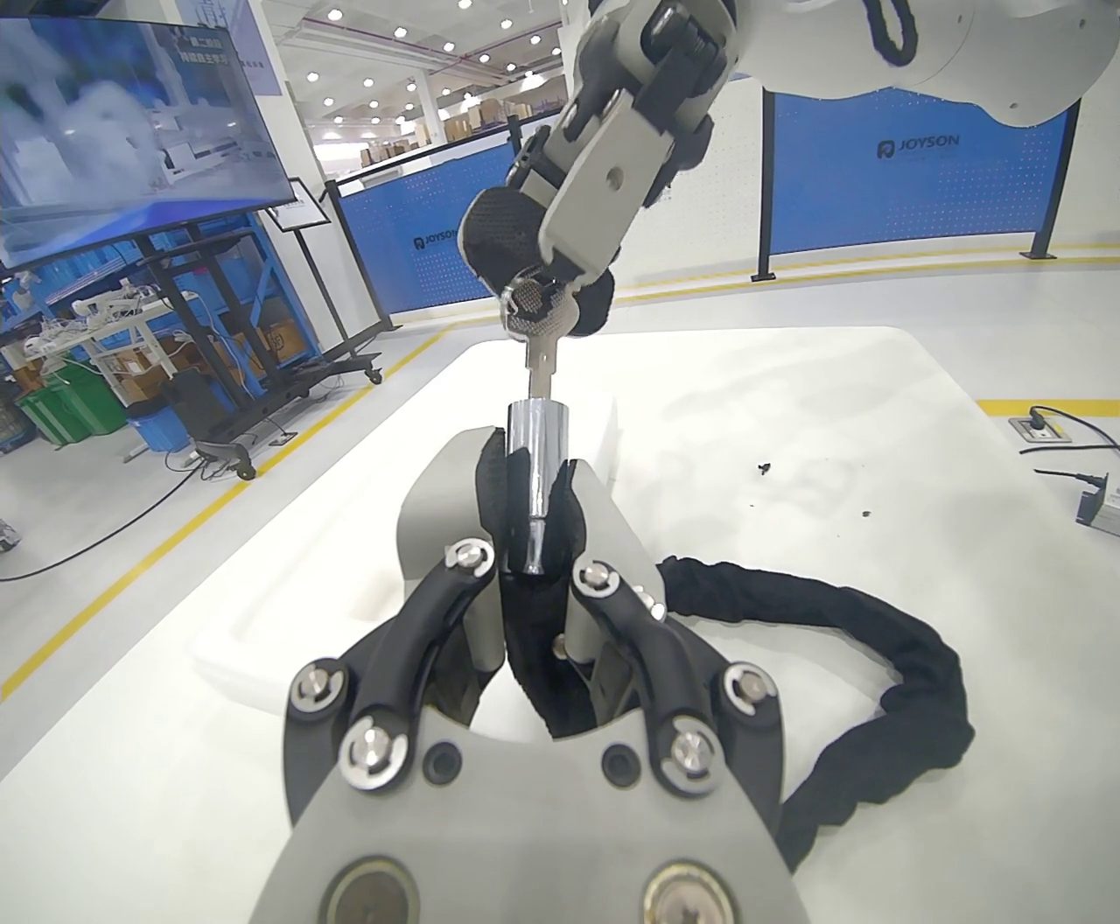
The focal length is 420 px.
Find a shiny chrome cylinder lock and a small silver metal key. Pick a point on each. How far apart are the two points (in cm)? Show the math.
Shiny chrome cylinder lock: at (538, 437), depth: about 12.3 cm
Small silver metal key: at (535, 331), depth: about 13.2 cm
Gap in the image plane: about 3.5 cm
Depth gap = 13.2 - 12.3 = 0.9 cm
Straight-line distance = sqrt(gap in the image plane^2 + depth gap^2) = sqrt(3.5^2 + 0.9^2) = 3.6 cm
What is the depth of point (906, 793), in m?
0.15
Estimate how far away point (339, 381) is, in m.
2.74
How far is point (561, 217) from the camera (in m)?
0.11
